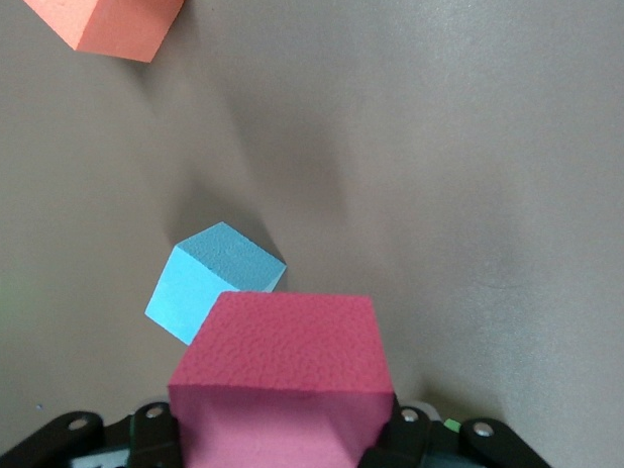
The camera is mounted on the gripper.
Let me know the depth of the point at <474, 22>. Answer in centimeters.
20.8 cm
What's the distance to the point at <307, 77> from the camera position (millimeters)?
242 mm
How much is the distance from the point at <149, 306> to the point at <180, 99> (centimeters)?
14.2 cm
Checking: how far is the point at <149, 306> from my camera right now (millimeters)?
259 mm
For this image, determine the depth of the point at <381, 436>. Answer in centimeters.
10.3 cm
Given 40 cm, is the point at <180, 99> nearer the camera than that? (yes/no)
Yes
